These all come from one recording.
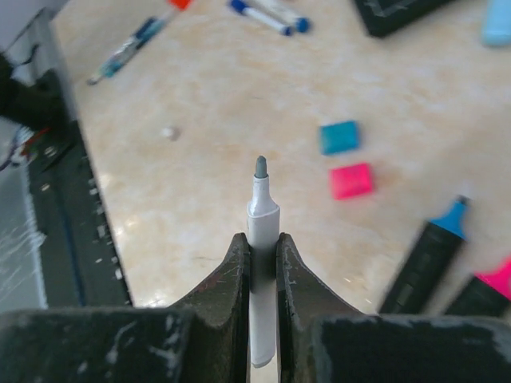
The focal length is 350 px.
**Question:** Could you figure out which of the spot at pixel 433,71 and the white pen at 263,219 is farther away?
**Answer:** the spot at pixel 433,71

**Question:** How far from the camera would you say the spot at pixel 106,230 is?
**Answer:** 42.0 centimeters

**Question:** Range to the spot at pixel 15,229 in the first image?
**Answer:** 51.4 centimeters

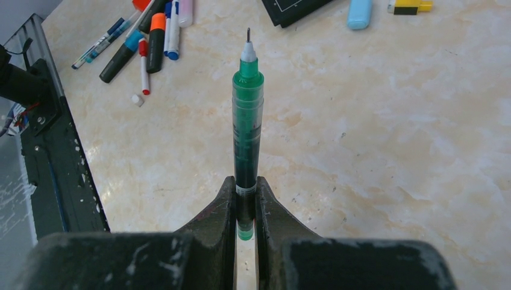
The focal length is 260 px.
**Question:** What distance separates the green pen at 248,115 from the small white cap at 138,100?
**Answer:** 36.3 centimeters

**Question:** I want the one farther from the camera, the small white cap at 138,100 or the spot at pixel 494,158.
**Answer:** the small white cap at 138,100

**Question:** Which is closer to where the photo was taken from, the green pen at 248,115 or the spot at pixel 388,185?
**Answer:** the green pen at 248,115

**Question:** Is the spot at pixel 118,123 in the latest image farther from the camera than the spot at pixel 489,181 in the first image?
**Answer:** yes

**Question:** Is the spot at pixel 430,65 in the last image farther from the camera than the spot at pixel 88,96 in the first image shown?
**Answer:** no

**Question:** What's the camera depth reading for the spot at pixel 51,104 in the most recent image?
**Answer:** 48.3 centimeters

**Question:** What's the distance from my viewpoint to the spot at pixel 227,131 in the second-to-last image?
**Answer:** 36.8 centimeters

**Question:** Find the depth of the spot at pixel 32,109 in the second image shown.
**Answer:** 50.4 centimeters

